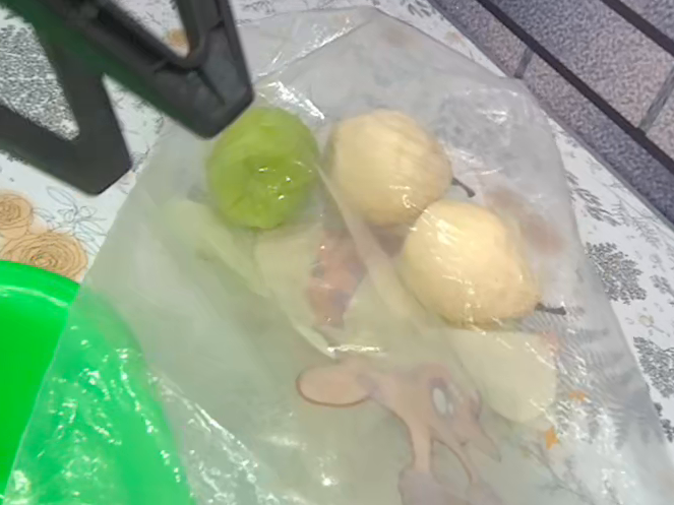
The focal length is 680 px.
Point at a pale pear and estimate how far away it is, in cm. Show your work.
Pixel: (389, 167)
Endpoints: (347, 119), (421, 211)
Span in pixels = √((421 − 347)² + (211 − 119)²) = 118 px
Real span ≈ 7.7 cm
Depth = focal length × real span ÷ span in pixels = 680 × 7.7 ÷ 118 = 44.4 cm
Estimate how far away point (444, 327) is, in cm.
41.6
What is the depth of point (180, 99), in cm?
13.9
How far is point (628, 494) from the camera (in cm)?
39.6
